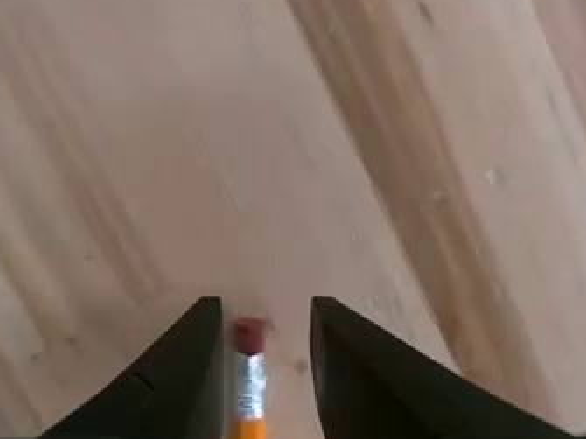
Operator: how much do we shift the wrist sideways to center the fingers on the red eraser
Answer in meters.
Robot: About 0.004 metres to the left.
Operator: Depth of the red eraser from the viewer in meters?
Robot: About 0.117 metres from the camera.
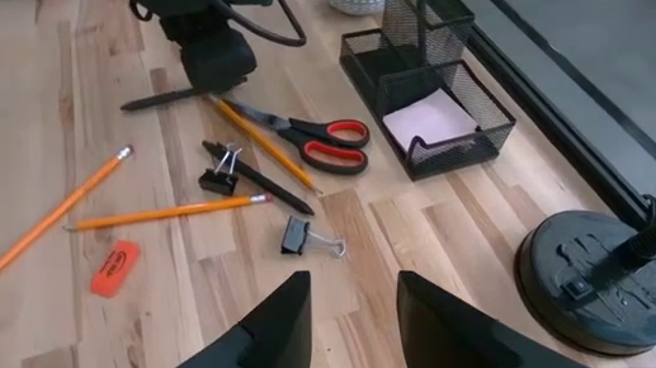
Operator: how much do we shift the wrist sideways to center the fingers on the black binder clip near x=218, y=182
Answer in meters.
Robot: About 0.109 metres to the left.
Operator: Depth of the dark pen near x=216, y=149 from the viewer in meters?
Robot: About 0.420 metres from the camera.
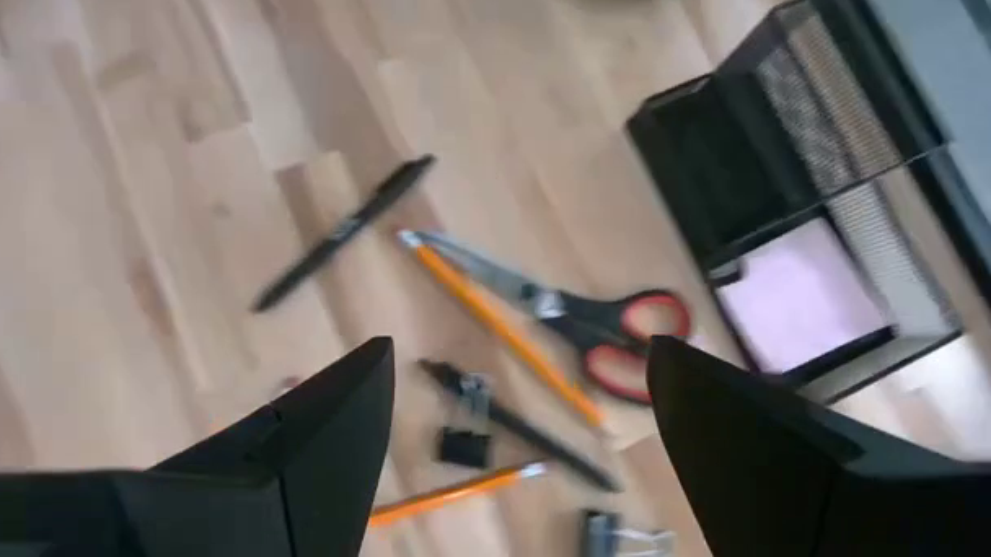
Operator: how much do we shift the wrist sideways to center the fingers on the dark pen near x=413, y=168
Answer in meters.
Robot: About 0.053 metres to the left.
Operator: Depth of the dark pen near x=413, y=168 from the viewer in meters?
Robot: About 0.339 metres from the camera.
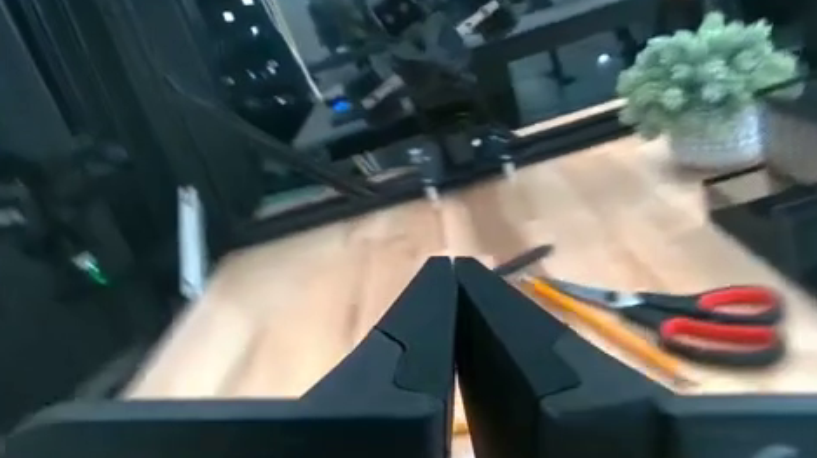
Operator: how much do we shift the wrist sideways to center the fingers on the pencil near x=607, y=326
Answer in meters.
Robot: About 0.125 metres to the right.
Operator: Depth of the pencil near x=607, y=326 from the viewer in meters?
Robot: About 0.381 metres from the camera.
